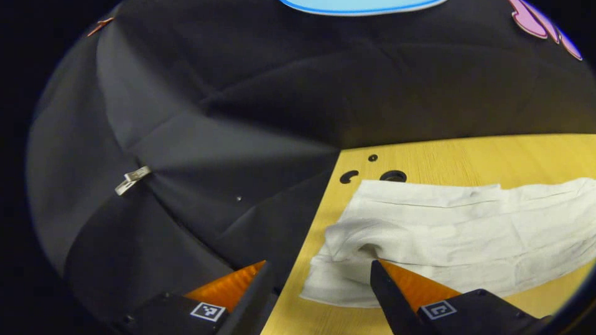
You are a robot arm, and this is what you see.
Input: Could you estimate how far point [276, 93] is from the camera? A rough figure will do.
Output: Around 37 cm.
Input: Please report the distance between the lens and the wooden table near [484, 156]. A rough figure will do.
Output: About 29 cm from the camera.
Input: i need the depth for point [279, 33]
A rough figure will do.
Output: 25 cm or so.
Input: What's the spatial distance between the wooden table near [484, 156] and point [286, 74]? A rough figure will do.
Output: I get 46 cm.
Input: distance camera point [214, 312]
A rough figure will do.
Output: 6 cm.
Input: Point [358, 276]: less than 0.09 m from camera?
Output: no
